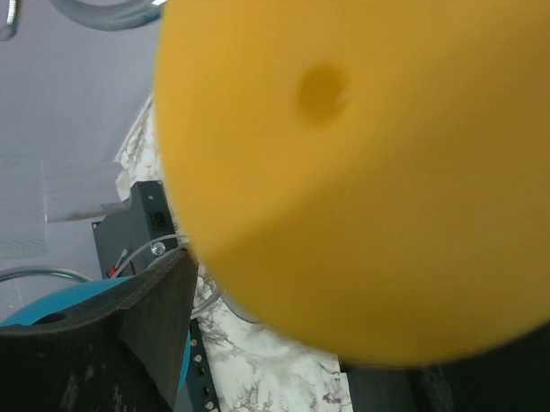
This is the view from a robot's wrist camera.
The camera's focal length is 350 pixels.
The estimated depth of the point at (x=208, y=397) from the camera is 52 cm.
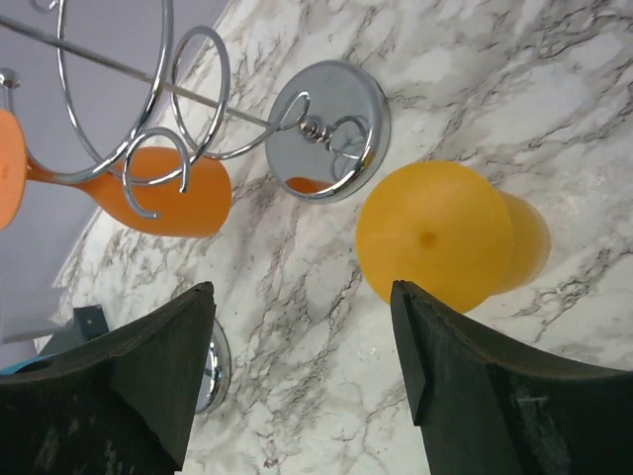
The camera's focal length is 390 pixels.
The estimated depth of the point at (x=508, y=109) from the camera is 31 cm.
